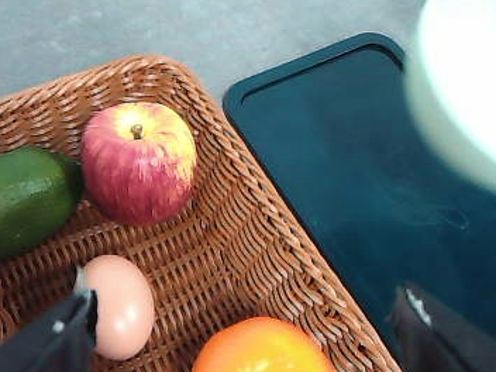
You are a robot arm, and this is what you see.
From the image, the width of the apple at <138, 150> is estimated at 7 cm.
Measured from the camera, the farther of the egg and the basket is the basket.
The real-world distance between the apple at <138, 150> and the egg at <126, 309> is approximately 9 cm.
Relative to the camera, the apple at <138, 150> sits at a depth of 37 cm.
